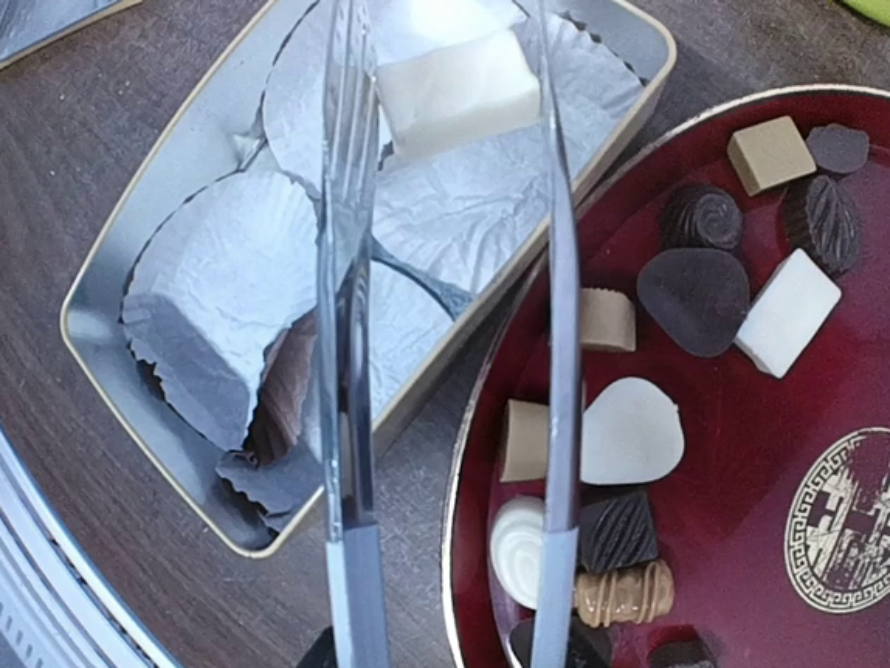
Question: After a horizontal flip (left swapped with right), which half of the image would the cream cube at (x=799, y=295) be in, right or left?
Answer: Left

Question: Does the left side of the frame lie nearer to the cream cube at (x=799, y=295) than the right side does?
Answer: No

